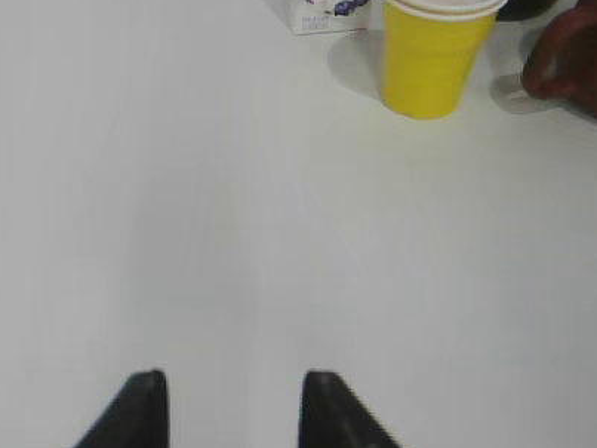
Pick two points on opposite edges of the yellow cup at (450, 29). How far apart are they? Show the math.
Real span ≈ 5.8 cm
Edge pixels: (385, 29), (492, 29)
Span in the image = 492 - 385 = 107 px
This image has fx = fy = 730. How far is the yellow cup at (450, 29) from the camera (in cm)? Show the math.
Depth = focal length * real span / span in the image = 730 * 5.8 / 107 = 39.6 cm
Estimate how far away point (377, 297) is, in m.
0.355
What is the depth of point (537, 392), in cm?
31.9
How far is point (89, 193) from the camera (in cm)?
40.9
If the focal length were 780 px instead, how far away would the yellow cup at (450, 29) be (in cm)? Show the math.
Depth = focal length * real span / span in the image = 780 * 5.8 / 107 = 42.3 cm
